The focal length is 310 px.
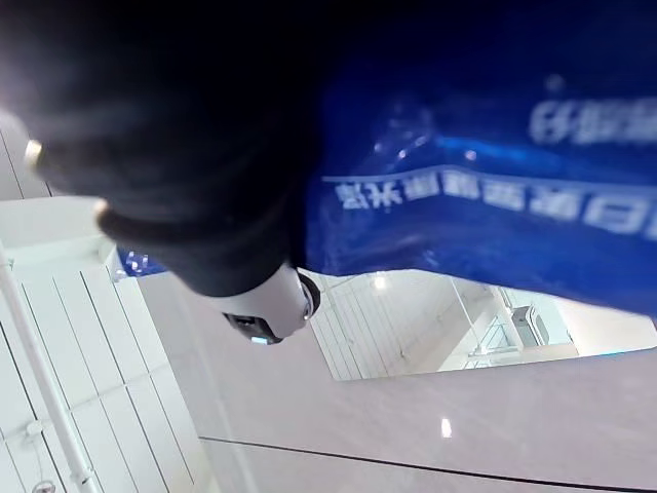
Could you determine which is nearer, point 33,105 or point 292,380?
point 33,105

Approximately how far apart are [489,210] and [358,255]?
31mm

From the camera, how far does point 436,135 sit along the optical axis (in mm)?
58

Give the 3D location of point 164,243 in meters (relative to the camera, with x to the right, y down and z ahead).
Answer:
(-0.033, -0.003, 0.067)

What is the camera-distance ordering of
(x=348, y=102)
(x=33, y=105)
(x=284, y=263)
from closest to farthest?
(x=33, y=105) < (x=348, y=102) < (x=284, y=263)

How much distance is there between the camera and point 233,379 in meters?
0.73

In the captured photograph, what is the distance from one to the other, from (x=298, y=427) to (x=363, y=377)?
0.21 meters

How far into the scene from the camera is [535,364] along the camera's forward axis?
0.41 metres

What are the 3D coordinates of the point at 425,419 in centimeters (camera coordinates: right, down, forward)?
(16.9, 25.7, 49.2)

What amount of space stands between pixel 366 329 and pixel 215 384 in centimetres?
45.7

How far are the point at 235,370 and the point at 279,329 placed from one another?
68.3cm

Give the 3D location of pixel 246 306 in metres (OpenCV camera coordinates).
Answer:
(-0.021, 0.014, 0.088)

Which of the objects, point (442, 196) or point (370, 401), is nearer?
point (442, 196)

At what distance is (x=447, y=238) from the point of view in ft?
0.22

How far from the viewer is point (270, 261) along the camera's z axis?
3.11 inches

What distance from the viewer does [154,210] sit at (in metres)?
0.06

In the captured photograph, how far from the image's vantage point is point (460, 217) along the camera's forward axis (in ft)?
0.21

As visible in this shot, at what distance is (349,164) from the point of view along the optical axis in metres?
0.07

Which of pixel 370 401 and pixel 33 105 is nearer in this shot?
pixel 33 105

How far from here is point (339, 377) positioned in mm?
571

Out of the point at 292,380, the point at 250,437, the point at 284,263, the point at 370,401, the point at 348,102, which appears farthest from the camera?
the point at 250,437

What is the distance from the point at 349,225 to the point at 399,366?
0.49 metres

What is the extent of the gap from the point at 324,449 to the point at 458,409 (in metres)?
0.29
